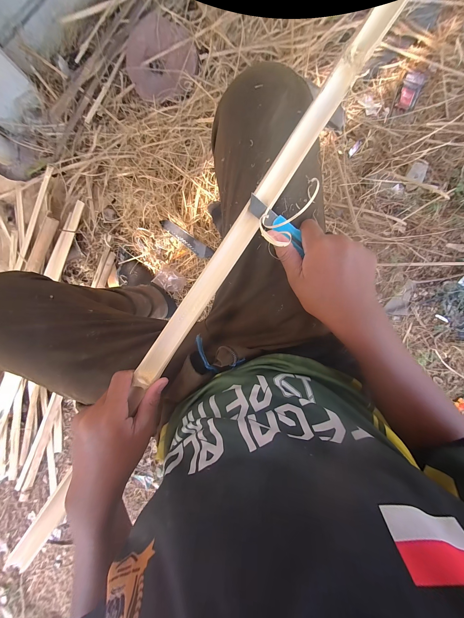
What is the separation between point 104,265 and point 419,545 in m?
0.874

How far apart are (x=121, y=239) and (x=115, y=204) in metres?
0.146

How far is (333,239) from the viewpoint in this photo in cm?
23.5

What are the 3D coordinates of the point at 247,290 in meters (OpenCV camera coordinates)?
(0.022, -0.026, 0.307)

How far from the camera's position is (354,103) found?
25.35 inches

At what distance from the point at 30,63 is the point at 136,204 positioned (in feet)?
1.773

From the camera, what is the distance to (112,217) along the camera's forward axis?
0.751m

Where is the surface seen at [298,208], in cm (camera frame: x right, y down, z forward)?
(8.0, -12.0, 26.2)

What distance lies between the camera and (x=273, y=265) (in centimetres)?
27.8

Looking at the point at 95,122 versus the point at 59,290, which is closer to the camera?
the point at 59,290

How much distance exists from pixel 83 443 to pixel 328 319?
0.299 meters

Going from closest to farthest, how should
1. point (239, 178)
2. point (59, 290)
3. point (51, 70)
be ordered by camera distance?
point (239, 178), point (59, 290), point (51, 70)

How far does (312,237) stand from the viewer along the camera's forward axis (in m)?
0.241

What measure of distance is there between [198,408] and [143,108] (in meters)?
0.868

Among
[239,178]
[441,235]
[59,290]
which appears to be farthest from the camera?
[441,235]

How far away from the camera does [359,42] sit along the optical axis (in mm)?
219

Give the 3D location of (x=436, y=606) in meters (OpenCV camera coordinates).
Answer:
(0.098, 0.143, 0.105)

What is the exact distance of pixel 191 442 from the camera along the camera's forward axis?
0.242m

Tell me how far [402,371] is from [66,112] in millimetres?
1137

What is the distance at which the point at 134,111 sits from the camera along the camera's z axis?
2.256 ft

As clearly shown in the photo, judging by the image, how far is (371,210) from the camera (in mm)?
638

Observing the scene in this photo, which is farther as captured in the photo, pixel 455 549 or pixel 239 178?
pixel 239 178

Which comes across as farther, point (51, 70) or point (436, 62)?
point (51, 70)
